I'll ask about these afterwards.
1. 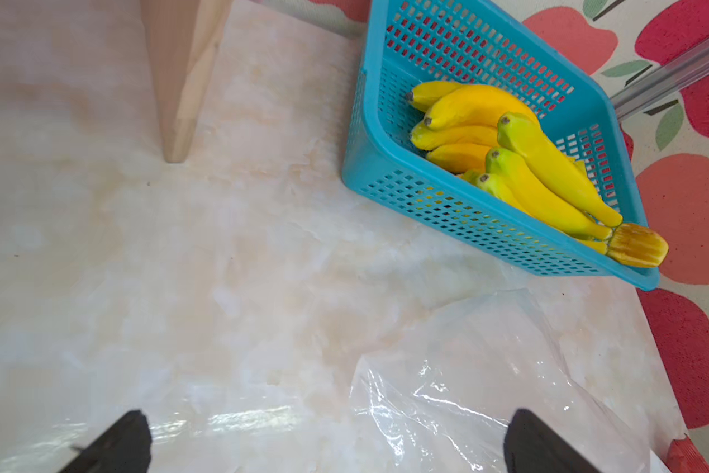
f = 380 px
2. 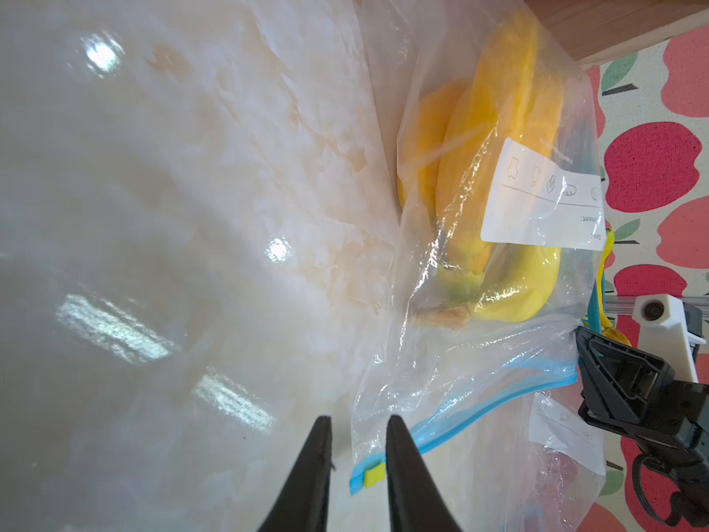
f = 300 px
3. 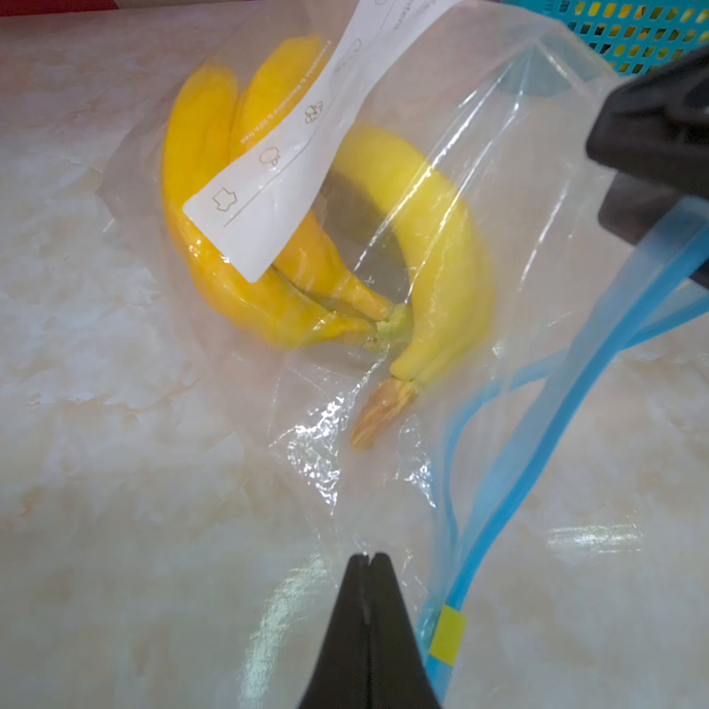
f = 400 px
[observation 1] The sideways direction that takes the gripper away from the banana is left.
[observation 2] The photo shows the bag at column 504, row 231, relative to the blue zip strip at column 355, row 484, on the right.
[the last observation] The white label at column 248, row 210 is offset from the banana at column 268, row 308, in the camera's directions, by 0.1 inches to the left, 1.3 inches up and 0.9 inches back.
